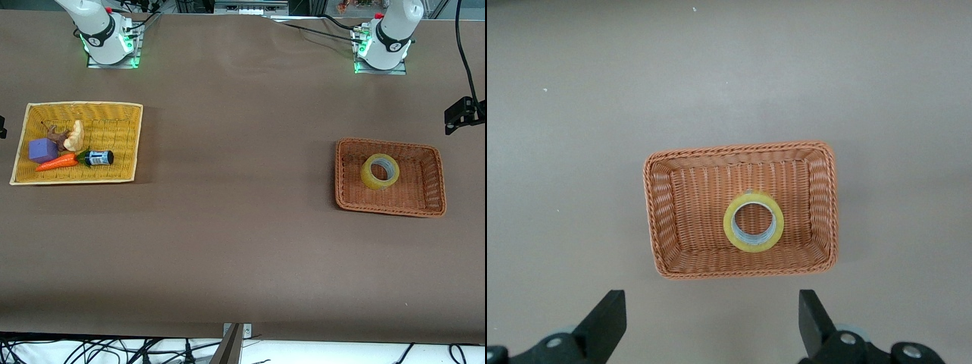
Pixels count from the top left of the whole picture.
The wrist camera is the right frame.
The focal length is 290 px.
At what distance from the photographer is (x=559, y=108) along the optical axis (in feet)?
1.899

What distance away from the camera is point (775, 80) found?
55.7cm

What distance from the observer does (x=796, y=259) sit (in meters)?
0.564

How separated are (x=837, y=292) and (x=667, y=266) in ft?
1.165

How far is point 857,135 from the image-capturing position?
56.5 centimetres

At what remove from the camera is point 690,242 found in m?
0.604

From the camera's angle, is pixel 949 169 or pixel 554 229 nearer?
pixel 949 169

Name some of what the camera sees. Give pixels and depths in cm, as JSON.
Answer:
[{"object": "tape", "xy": [752, 221], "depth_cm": 59.4}]

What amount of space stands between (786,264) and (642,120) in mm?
392

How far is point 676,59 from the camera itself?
1.831 feet

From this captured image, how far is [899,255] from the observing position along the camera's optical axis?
59.4 cm

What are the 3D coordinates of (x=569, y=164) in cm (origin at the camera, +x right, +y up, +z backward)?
(-32.9, 4.3, -59.3)

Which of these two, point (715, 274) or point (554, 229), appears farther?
point (554, 229)

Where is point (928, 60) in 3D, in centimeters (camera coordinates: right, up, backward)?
(36.6, 23.3, -54.2)

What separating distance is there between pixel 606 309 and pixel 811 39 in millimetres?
567

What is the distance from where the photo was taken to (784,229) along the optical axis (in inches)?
23.32

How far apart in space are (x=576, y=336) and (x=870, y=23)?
638 mm

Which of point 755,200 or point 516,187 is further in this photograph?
point 516,187
